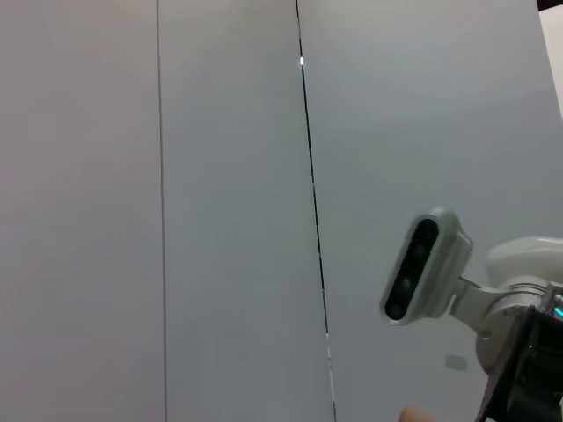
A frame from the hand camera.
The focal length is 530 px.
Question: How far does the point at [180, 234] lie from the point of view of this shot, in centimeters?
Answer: approx. 62.2 centimeters

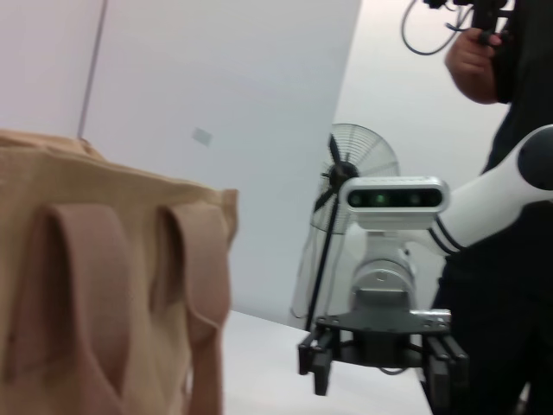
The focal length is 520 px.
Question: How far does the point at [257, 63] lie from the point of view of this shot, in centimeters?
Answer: approx. 86.0 centimeters

